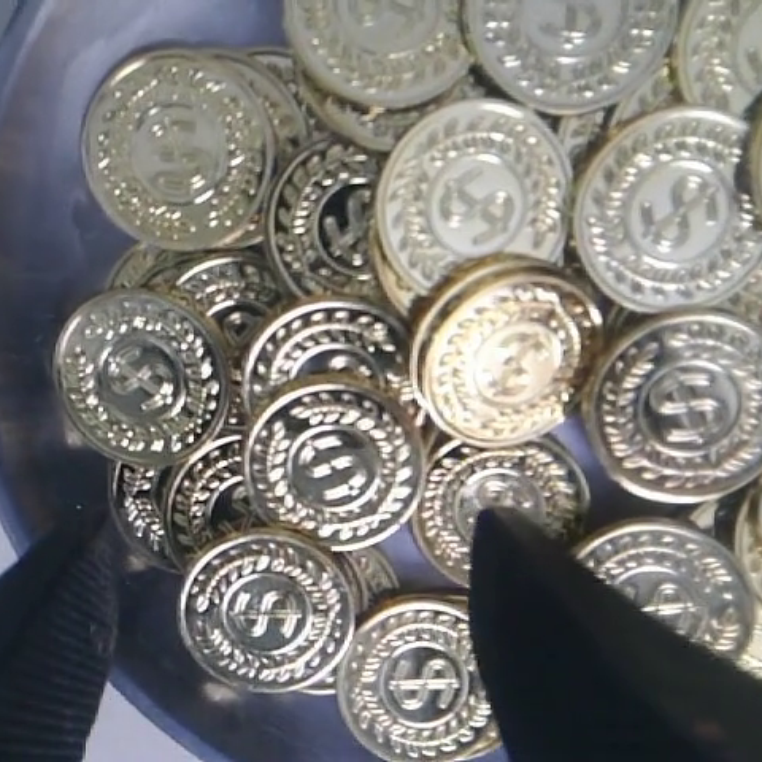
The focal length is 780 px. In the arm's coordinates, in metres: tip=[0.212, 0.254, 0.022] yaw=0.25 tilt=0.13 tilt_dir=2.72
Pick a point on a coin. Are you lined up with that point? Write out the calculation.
Coin: at (265, 599)
Going straight down, the gripper lands at: (308, 489)
Gap right in the image ≈ -0.008 m
Gap up in the image ≈ -0.023 m
Image right, in the arm's axes = (cos(yaw), sin(yaw)) = (cos(0.25), sin(0.25)) = (0.969, 0.247)
Image up, in the arm's axes = (-sin(yaw), cos(yaw)) = (-0.247, 0.969)
Move = gap right × image right + gap up × image up = -0.008 × (0.969, 0.247) + (-0.023) × (-0.247, 0.969) = (-0.002, -0.024) m
Target = tip + move = (0.212, 0.254) + (-0.002, -0.024) = (0.210, 0.230) m
Length of the move = √((-0.002)² + (-0.024)²) = 0.024 m
Lined up (within 0.02 m)? 0.024 ≥ 0.02, so no
